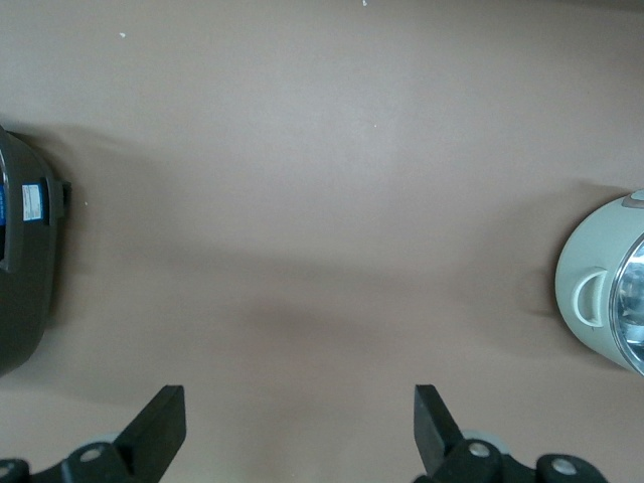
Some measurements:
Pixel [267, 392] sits sixty-two centimetres from the camera.
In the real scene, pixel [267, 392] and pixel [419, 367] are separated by twenty-four centimetres, point to point.
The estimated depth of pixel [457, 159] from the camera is fifty-six centimetres.
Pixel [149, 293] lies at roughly sixty centimetres from the camera.
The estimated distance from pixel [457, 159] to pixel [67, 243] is fifty-nine centimetres.
